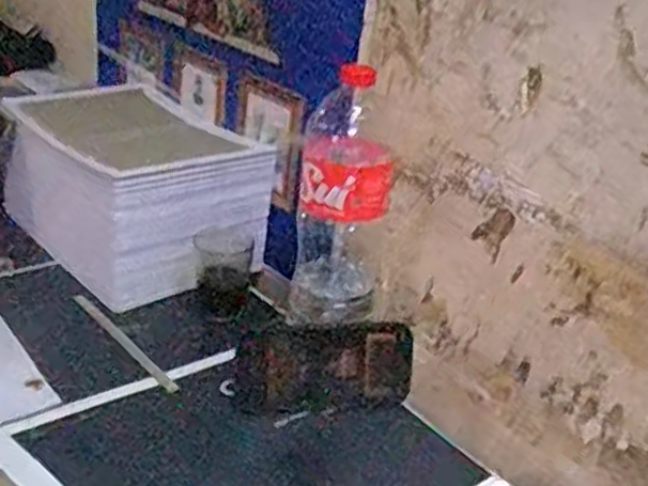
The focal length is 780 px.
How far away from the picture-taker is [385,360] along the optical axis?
0.768 m

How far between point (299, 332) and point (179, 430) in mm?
147

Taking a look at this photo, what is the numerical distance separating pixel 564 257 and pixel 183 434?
38.2 cm

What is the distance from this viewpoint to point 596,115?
63.6 centimetres

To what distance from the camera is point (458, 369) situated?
0.800 m

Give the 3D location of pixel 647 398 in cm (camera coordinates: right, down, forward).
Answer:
(27.0, 13.1, 66.1)

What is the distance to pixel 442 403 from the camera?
821mm

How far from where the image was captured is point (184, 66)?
105.4 centimetres

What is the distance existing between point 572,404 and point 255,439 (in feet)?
0.964

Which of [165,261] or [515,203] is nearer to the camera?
[515,203]

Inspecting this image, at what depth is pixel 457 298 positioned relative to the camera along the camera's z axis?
2.582 feet

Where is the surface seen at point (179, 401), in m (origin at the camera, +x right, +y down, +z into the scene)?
(-0.140, 0.153, 0.756)

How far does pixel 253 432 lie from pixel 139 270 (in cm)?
25.5

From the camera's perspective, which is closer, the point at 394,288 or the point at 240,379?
the point at 240,379

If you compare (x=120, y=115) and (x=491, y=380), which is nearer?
(x=491, y=380)

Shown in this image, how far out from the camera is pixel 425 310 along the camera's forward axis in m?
0.819

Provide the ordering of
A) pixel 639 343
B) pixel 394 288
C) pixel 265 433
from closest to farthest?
1. pixel 639 343
2. pixel 265 433
3. pixel 394 288

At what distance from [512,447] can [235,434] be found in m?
0.273

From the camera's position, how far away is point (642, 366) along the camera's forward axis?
657 millimetres

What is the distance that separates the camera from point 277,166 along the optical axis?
952 millimetres

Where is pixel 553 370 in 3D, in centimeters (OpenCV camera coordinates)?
(20.9, 11.6, 72.0)

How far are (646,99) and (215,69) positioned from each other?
1.885 ft

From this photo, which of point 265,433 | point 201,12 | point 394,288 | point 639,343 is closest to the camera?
point 639,343
